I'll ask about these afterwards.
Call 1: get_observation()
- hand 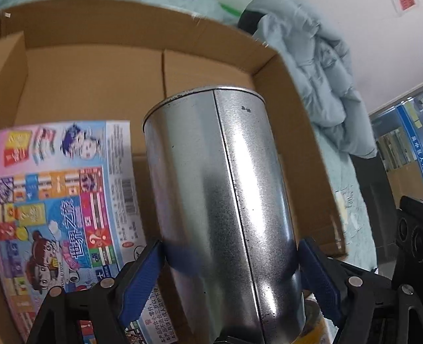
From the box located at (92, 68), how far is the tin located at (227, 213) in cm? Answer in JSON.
{"result_cm": 22.7}
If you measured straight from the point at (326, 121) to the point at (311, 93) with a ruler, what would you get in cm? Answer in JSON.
{"result_cm": 7.7}
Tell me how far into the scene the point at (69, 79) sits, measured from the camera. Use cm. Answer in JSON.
{"result_cm": 16.9}
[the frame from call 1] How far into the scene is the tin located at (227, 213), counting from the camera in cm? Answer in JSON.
{"result_cm": 9.6}
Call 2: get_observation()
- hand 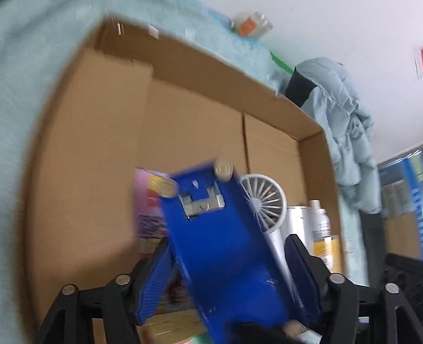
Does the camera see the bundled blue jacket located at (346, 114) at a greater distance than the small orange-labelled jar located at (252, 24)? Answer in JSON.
{"result": false}
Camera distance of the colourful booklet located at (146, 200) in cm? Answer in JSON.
{"result_cm": 18.9}
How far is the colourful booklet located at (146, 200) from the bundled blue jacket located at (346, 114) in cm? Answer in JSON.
{"result_cm": 47.9}
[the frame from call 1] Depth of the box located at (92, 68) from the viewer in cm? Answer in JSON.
{"result_cm": 18.8}
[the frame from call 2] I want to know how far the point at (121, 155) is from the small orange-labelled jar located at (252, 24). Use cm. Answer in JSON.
{"result_cm": 63.6}
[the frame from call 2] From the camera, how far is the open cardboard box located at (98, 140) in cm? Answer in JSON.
{"result_cm": 15.1}
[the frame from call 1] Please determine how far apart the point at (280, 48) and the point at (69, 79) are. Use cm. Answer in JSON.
{"result_cm": 34.3}
